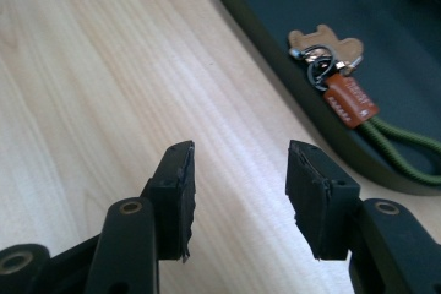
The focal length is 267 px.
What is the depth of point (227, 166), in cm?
18.7
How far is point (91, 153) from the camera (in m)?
0.191
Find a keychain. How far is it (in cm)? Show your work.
Location: (342, 83)
Opposite edges: (312, 35), (436, 184)
Size in the image = √((436 − 312)² + (184 − 35)²) = 194 px
True size ≈ 13.9 cm
Distance = focal length × true size / size in the image = 267 × 13.9 / 194 = 19.1 cm
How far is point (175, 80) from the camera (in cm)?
20.6
